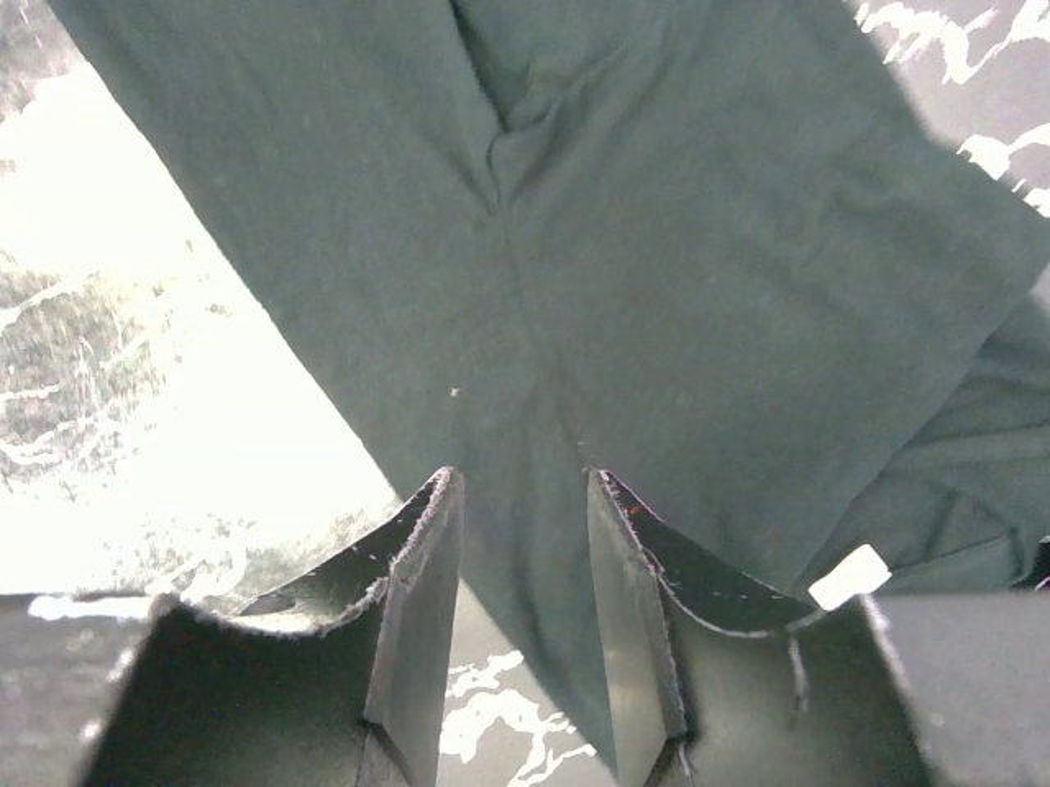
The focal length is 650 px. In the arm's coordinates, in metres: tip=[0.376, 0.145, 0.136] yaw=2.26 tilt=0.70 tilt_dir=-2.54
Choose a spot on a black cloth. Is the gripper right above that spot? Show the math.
Black cloth: pixel (676, 241)
Spot straight below the gripper: (504, 397)
Gap right in the picture ≈ 0.071 m
Gap up in the picture ≈ 0.064 m
Picture right, in the arm's axes = (cos(yaw), sin(yaw)) = (cos(2.26), sin(2.26)) = (-0.636, 0.772)
Picture up, in the arm's axes = (-sin(yaw), cos(yaw)) = (-0.772, -0.636)
Move = gap right × picture right + gap up × picture up = 0.071 × (-0.636, 0.772) + 0.064 × (-0.772, -0.636) = (-0.095, 0.014) m
Goal = tip + move = (0.376, 0.145) + (-0.095, 0.014) = (0.281, 0.159) m
Distance to move = √((-0.095)² + 0.014²) = 0.096 m
Lined up (within 0.02 m)? 0.096 ≥ 0.02, so no
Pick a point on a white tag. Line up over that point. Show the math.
White tag: pixel (862, 573)
Spot straight below the gripper: (504, 397)
Gap right in the picture ≈ 0.164 m
Gap up in the picture ≈ -0.085 m
Picture right, in the arm's axes = (cos(yaw), sin(yaw)) = (cos(2.26), sin(2.26)) = (-0.636, 0.772)
Picture up, in the arm's axes = (-sin(yaw), cos(yaw)) = (-0.772, -0.636)
Move = gap right × picture right + gap up × picture up = 0.164 × (-0.636, 0.772) + (-0.085) × (-0.772, -0.636) = (-0.039, 0.181) m
Goal = tip + move = (0.376, 0.145) + (-0.039, 0.181) = (0.337, 0.326) m
Distance to move = √((-0.039)² + 0.181²) = 0.185 m
Lined up already (within 0.02 m)? 0.185 ≥ 0.02, so no
